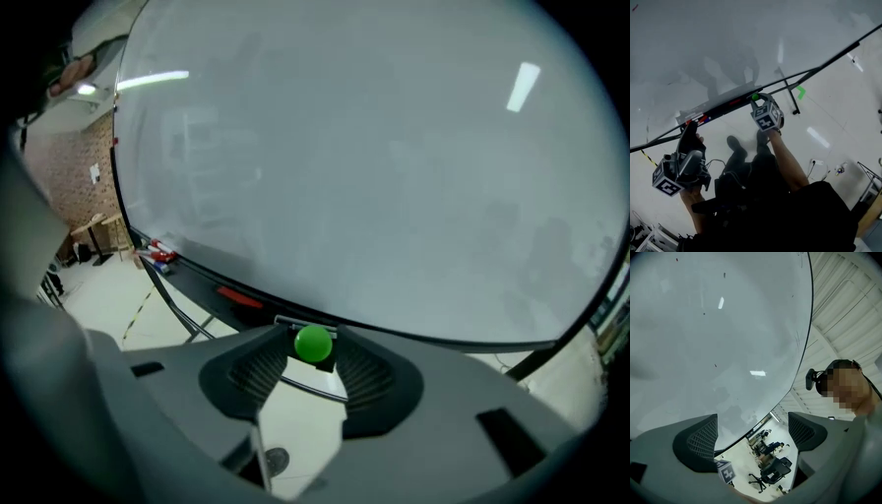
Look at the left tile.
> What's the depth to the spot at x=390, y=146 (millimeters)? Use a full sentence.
Measured from the camera, the spot at x=390, y=146 is 156mm away.
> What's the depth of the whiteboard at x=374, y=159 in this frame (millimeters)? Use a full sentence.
The camera is separated from the whiteboard at x=374, y=159 by 170mm.
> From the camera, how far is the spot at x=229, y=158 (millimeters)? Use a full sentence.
In this image, the depth of the spot at x=229, y=158 is roughly 240mm.
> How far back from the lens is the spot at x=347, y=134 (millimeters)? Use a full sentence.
The spot at x=347, y=134 has a depth from the camera of 168mm.
